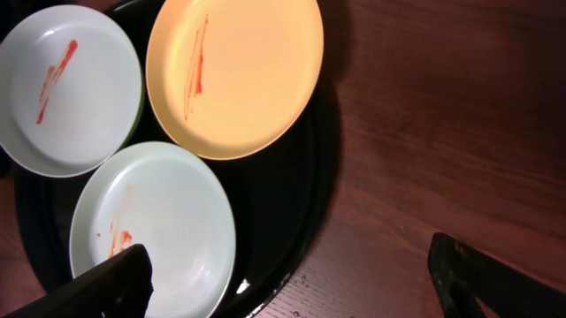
how far is the yellow plate at column 235, row 75 off the gripper centerline, left or right?
A: left: 0.044 metres B: right: 0.044 metres
A: left: 0.044 metres
Robot, how far forward along the gripper's pointing direction is the yellow plate at column 235, row 75 from your fingertips?
A: 0.117 metres B: 0.066 metres C: 0.206 metres
C: 0.206 metres
